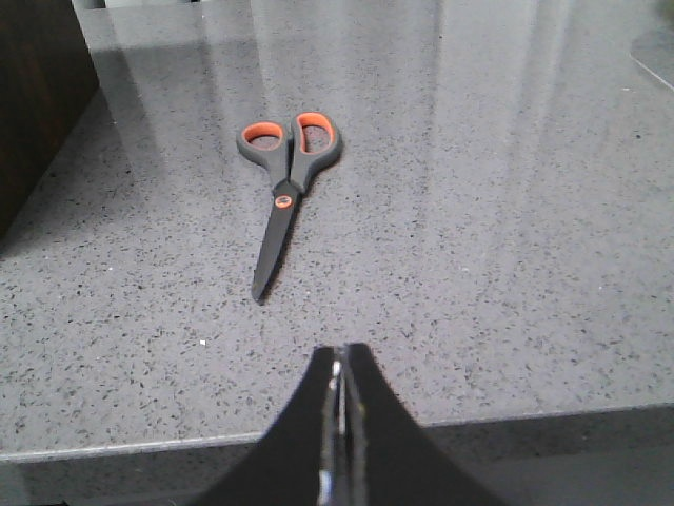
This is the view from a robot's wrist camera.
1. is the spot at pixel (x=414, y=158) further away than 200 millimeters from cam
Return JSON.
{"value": true}
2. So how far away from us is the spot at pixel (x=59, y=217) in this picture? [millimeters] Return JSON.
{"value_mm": 339}
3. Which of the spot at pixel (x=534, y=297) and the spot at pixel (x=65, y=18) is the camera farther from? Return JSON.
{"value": "spot at pixel (x=65, y=18)"}
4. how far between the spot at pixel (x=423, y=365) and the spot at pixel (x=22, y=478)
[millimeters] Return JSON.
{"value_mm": 180}
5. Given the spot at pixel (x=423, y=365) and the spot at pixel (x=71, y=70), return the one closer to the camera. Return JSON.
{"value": "spot at pixel (x=423, y=365)"}
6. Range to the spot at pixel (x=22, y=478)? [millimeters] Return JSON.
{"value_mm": 220}
